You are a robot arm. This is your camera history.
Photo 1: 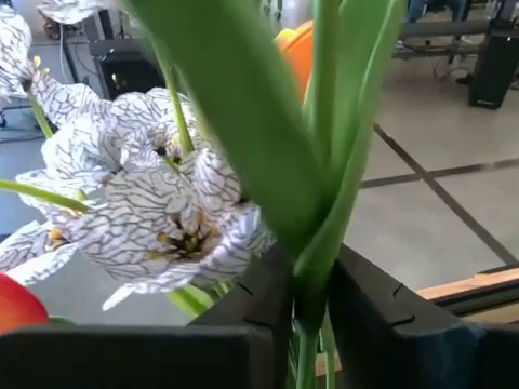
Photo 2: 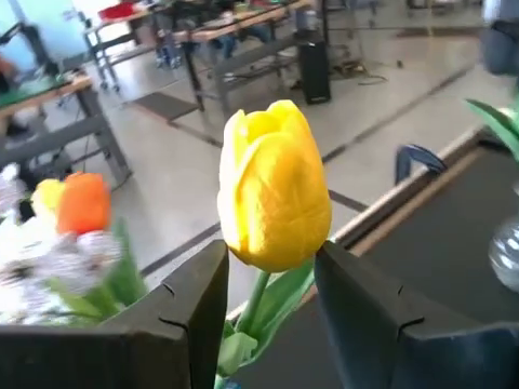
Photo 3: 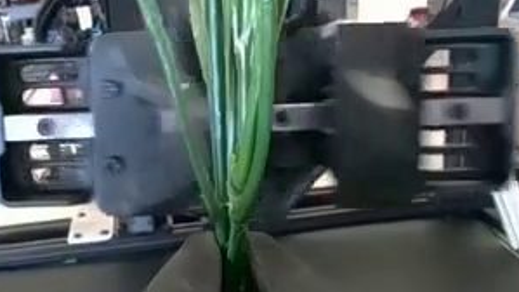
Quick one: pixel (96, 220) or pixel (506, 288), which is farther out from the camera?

pixel (96, 220)

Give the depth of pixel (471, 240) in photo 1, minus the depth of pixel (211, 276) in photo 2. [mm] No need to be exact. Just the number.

1579

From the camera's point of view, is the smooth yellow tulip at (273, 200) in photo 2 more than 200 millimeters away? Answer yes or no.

No

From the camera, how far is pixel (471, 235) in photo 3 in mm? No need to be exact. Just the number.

599

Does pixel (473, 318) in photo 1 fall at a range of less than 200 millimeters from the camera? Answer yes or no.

No

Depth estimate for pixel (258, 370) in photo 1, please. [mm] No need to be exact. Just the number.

40

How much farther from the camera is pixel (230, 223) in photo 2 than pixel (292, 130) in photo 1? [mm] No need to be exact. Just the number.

24

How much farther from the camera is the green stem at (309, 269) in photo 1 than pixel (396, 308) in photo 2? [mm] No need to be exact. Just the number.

22

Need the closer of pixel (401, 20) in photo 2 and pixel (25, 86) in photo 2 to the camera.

pixel (25, 86) in photo 2

